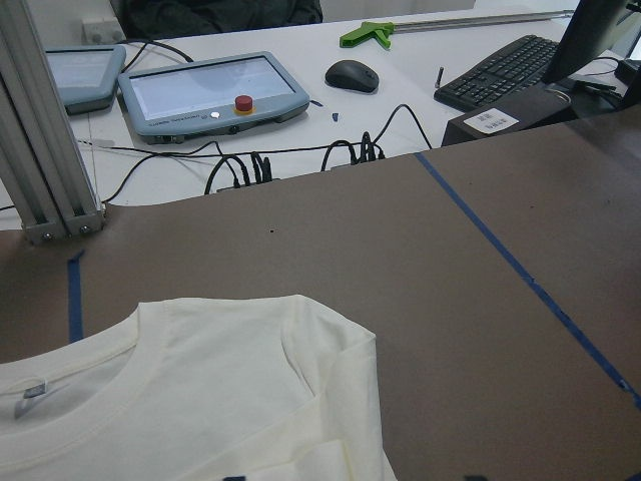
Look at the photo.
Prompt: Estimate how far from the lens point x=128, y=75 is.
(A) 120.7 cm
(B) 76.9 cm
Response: B

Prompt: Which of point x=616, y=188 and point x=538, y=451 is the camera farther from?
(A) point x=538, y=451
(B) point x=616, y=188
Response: B

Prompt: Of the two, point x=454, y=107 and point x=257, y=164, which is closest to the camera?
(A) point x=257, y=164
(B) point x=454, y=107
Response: A

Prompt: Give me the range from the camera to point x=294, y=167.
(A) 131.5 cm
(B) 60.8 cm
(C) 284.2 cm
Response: B

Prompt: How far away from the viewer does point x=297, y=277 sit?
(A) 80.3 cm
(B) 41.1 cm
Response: B

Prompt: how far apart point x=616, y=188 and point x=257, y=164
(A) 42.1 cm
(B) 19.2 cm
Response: A

